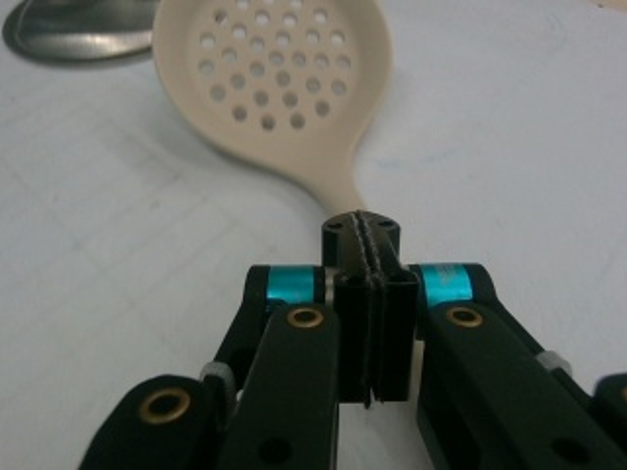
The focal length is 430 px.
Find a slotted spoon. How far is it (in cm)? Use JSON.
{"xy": [275, 65], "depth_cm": 18.4}
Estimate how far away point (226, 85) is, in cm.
18.0
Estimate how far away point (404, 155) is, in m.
0.186
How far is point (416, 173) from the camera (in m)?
0.179
